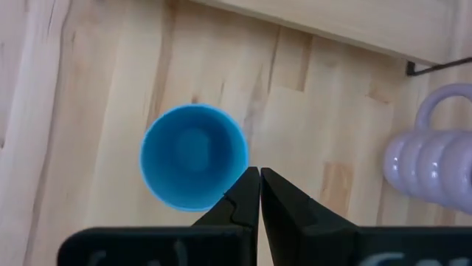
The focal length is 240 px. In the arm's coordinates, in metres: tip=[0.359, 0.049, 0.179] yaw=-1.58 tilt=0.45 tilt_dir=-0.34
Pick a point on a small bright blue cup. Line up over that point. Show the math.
Small bright blue cup: at (194, 159)
Going straight down, the gripper lands at: (224, 163)
Gap right in the picture ~ -0.034 m
Gap up in the picture ~ 0.004 m
Picture right, in the arm's axes = (cos(yaw), sin(yaw)) = (cos(-1.58), sin(-1.58)) = (-0.009, -1.000)
Picture up, in the arm's axes = (-sin(yaw), cos(yaw)) = (1.000, -0.009)
Move = gap right * picture right + gap up * picture up = -0.034 * (-0.009, -1.000) + 0.004 * (1.000, -0.009) = (0.004, 0.034) m
Target = tip + move = (0.359, 0.049) + (0.004, 0.034) = (0.363, 0.083) m
Length of the move = sqrt(0.004**2 + 0.034**2) = 0.034 m
Lined up before the move (within 0.02 m)? 0.034 >= 0.02, so no
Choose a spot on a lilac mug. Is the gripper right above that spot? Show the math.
Lilac mug: at (428, 154)
Going straight down, the gripper lands at: (224, 163)
Gap right in the picture ~ 0.214 m
Gap up in the picture ~ 0.010 m
Picture right, in the arm's axes = (cos(yaw), sin(yaw)) = (cos(-1.58), sin(-1.58)) = (-0.009, -1.000)
Picture up, in the arm's axes = (-sin(yaw), cos(yaw)) = (1.000, -0.009)
Move = gap right * picture right + gap up * picture up = 0.214 * (-0.009, -1.000) + 0.010 * (1.000, -0.009) = (0.008, -0.214) m
Target = tip + move = (0.359, 0.049) + (0.008, -0.214) = (0.367, -0.165) m
Length of the move = sqrt(0.008**2 + (-0.214)**2) = 0.214 m
Lined up (within 0.02 m)? 0.214 >= 0.02, so no
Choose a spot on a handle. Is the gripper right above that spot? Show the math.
Handle: at (459, 89)
Going straight down, the gripper lands at: (224, 163)
Gap right in the picture ~ 0.260 m
Gap up in the picture ~ 0.082 m
Picture right, in the arm's axes = (cos(yaw), sin(yaw)) = (cos(-1.58), sin(-1.58)) = (-0.009, -1.000)
Picture up, in the arm's axes = (-sin(yaw), cos(yaw)) = (1.000, -0.009)
Move = gap right * picture right + gap up * picture up = 0.260 * (-0.009, -1.000) + 0.082 * (1.000, -0.009) = (0.080, -0.261) m
Target = tip + move = (0.359, 0.049) + (0.080, -0.261) = (0.439, -0.212) m
Length of the move = sqrt(0.080**2 + (-0.261)**2) = 0.273 m
Lined up (within 0.02 m)? 0.273 >= 0.02, so no
